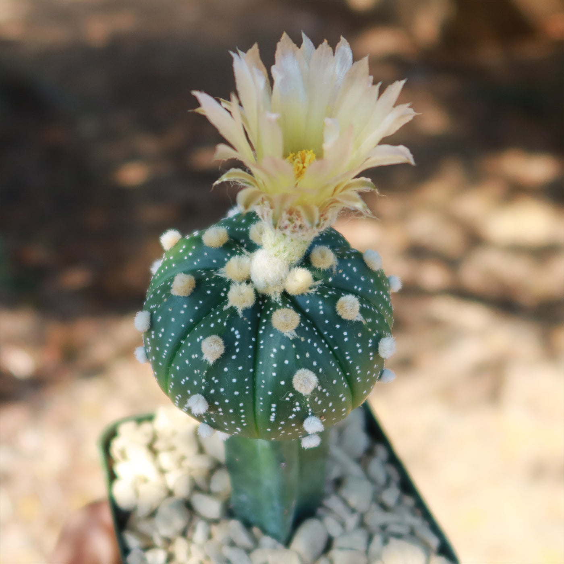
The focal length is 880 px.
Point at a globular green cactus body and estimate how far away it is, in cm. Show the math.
Position in the image: (262, 346)
Opposite edges: (146, 329), (388, 338)
Span in pixels = sqrt((388 - 146)^2 + (338 - 329)^2) = 242 px
True span ≈ 5.0 cm
Depth = focal length * true span / span in pixels = 880 * 5.0 / 242 = 18.2 cm
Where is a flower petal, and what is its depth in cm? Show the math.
Position in the image: (224, 123)
Opposite edges: (195, 90), (252, 157)
Span in pixels = sqrt((252 - 195)^2 + (157 - 90)^2) = 88 px
True span ≈ 1.7 cm
Depth = focal length * true span / span in pixels = 880 * 1.7 / 88 = 17.0 cm
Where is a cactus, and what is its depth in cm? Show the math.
Position in the image: (277, 293)
Opposite edges: (249, 519), (307, 42)
Span in pixels = sqrt((307 - 249)^2 + (519 - 42)^2) = 481 px
True span ≈ 9.9 cm
Depth = focal length * true span / span in pixels = 880 * 9.9 / 481 = 18.1 cm
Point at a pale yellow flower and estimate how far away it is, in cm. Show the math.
Position in the image: (305, 132)
Opposite edges: (218, 181), (403, 81)
Span in pixels = sqrt((403 - 218)^2 + (181 - 81)^2) = 210 px
True span ≈ 4.0 cm
Depth = focal length * true span / span in pixels = 880 * 4.0 / 210 = 16.8 cm
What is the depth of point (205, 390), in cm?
17.9
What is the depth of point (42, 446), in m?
0.297
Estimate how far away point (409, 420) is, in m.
0.315
